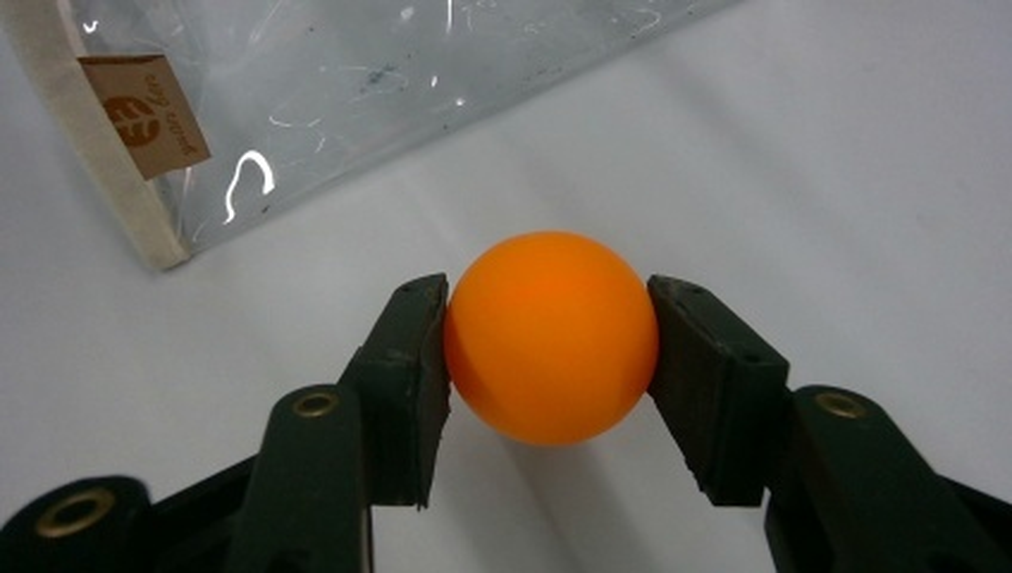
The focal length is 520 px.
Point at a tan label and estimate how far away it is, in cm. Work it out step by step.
Location: (134, 84)
Endpoints: (120, 56), (176, 167)
Apparent size = √((176 - 120)² + (167 - 56)²) = 124 px
Actual size ≈ 2.9 cm
Depth = focal length × actual size / apparent size = 520 × 2.9 / 124 = 12.2 cm
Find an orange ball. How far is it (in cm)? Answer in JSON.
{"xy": [550, 335], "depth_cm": 7.3}
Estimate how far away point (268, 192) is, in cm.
16.5
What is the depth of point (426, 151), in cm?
17.1
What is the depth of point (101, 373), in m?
0.141
